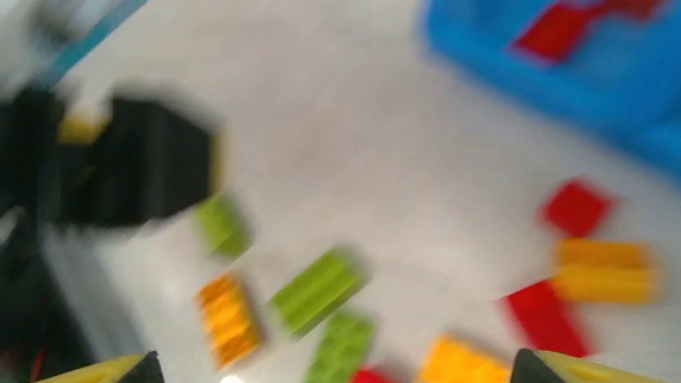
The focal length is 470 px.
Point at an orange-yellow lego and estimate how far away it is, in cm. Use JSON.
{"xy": [470, 377], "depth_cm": 27.3}
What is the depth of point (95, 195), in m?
0.196
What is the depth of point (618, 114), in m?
0.266
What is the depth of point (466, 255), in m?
0.320
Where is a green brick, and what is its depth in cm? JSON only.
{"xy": [343, 347], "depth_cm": 31.2}
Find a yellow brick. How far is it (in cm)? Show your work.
Location: (608, 271)
Edges: (604, 300), (608, 241)
Apparent size = √((608 - 604)² + (300 - 241)²) = 59 px
Physical size ≈ 3.5 cm
Depth = focal length × physical size / apparent size = 470 × 3.5 / 59 = 27.9 cm
